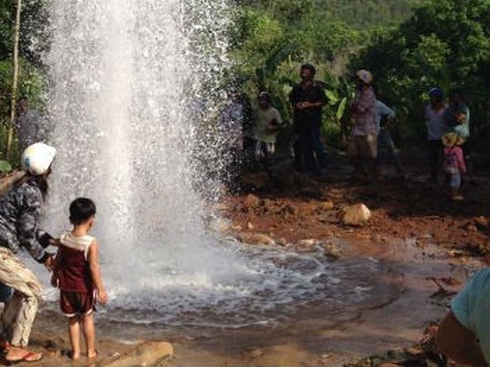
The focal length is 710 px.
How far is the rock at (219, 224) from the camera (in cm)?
986.7
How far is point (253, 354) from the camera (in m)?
4.938
